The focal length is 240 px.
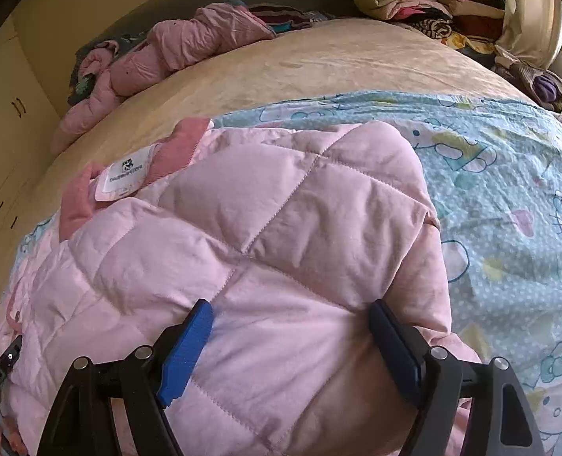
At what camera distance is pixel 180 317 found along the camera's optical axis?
3.93 inches

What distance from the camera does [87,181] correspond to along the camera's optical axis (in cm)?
23.7

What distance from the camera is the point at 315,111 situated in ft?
0.856

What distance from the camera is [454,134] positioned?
0.185 m

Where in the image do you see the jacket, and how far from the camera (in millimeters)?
(252, 239), 116 millimeters

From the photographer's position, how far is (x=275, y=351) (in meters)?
0.088

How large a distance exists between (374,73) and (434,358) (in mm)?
424

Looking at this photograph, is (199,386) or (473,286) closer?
(199,386)

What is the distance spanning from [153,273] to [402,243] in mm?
122

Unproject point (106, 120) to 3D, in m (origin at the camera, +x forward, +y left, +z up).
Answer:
(0.770, 0.758, 0.475)

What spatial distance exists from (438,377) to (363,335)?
4.3cm

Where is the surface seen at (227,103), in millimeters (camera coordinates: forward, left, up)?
(359, 90, 208)

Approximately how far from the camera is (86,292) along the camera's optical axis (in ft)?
0.368

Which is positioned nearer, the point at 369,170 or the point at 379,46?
the point at 369,170

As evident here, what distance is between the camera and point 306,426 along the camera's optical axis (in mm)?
70

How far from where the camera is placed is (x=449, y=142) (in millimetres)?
182

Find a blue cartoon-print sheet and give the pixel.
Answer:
[529,218]

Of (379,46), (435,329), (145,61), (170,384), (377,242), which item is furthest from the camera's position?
(145,61)

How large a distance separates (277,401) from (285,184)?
103 millimetres
